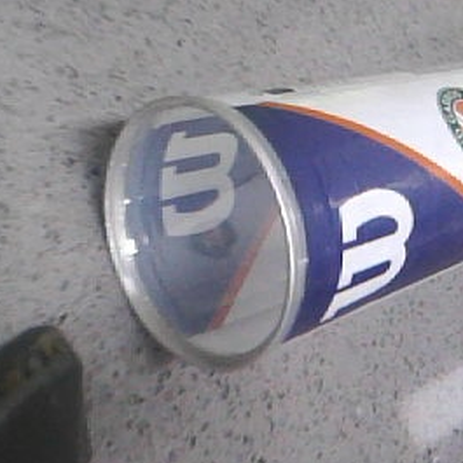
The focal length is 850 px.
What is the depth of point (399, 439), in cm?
30.0
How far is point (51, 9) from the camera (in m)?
0.271
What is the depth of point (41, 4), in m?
0.269
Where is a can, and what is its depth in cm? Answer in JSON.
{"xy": [359, 208], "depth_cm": 22.2}
